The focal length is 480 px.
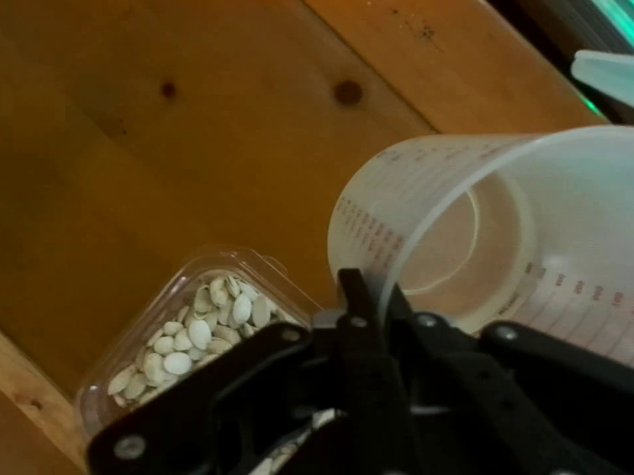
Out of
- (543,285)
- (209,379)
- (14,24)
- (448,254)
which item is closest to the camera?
(209,379)

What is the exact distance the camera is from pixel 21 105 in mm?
328

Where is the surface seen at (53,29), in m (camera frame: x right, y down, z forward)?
(-0.184, -0.146, 0.326)

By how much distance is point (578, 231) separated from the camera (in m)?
0.20

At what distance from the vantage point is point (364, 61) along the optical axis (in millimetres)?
330

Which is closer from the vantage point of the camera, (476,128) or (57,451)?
(57,451)

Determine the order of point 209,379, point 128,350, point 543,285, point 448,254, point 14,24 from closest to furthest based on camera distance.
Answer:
1. point 209,379
2. point 543,285
3. point 448,254
4. point 128,350
5. point 14,24

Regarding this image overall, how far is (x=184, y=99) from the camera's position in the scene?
1.079 feet

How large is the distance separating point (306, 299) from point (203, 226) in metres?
0.09

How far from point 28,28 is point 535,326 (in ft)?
1.20

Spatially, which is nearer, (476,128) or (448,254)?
(448,254)

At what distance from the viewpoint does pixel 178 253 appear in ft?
1.09

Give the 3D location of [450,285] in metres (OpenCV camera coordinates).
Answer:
(0.063, 0.023, 0.237)

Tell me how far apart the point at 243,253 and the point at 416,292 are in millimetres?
136

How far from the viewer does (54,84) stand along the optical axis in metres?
0.33

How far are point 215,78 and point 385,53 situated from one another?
0.12m

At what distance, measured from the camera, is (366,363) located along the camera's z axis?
0.10 m

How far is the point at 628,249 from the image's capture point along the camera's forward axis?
0.18m

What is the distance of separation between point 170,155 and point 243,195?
0.06 m

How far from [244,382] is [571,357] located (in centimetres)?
7.4

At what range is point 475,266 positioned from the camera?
9.19 inches

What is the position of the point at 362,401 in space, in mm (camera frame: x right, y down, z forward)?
(8, 30, 91)

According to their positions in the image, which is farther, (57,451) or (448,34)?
(448,34)
